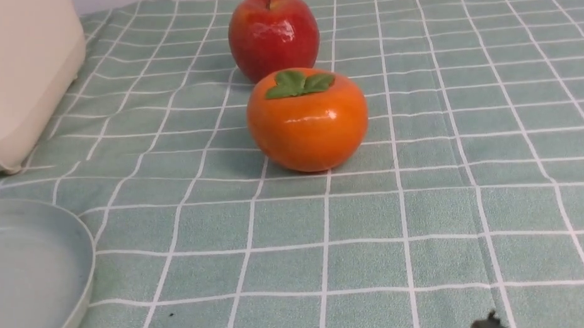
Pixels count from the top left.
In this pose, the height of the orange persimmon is 5.5 centimetres.
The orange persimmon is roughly 8.2 centimetres across.
